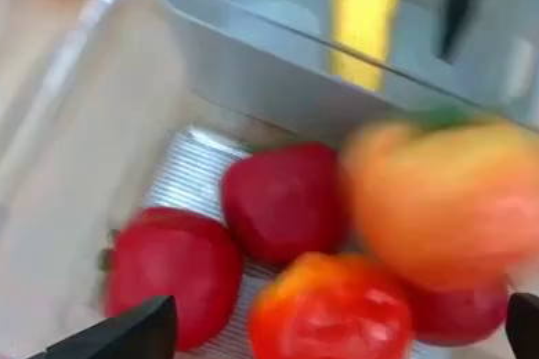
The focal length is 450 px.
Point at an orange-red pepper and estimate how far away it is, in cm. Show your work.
Pixel: (329, 319)
Endpoints: (249, 332), (411, 332)
Apparent span = 411 - 249 = 162 px
True span ≈ 7.0 cm
Distance from the camera = focal length · true span / apparent span = 450 · 7.0 / 162 = 19.4 cm
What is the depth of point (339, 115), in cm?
23.3
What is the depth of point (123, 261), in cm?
18.8
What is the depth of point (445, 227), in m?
0.155
